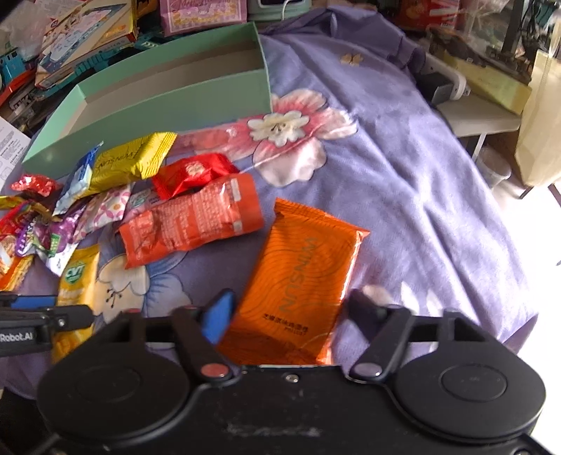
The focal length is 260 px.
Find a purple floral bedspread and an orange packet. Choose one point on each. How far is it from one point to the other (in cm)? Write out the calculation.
Purple floral bedspread: at (403, 147), depth ~ 23.9 cm
Orange packet: at (305, 277), depth ~ 13.9 cm
Gap in the image plane ~ 15.3 cm
Depth gap = 23.9 - 13.9 = 10.0 cm
Total distance = sqrt(gap in the image plane**2 + depth gap**2) = sqrt(15.3**2 + 10.0**2) = 18.3 cm
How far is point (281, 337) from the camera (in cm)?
12.4
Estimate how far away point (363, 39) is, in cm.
39.0
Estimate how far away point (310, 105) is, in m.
0.279
